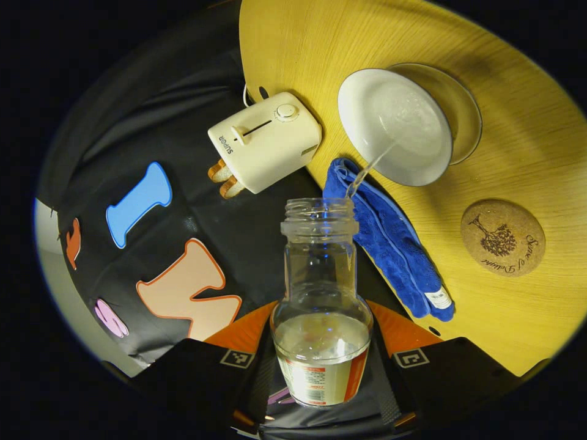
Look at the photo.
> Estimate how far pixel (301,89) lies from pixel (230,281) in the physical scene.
456 mm
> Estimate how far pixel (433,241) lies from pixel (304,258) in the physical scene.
215 mm
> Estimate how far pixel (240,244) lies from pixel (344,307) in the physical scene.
378 mm
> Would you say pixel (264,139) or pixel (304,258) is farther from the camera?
pixel (264,139)
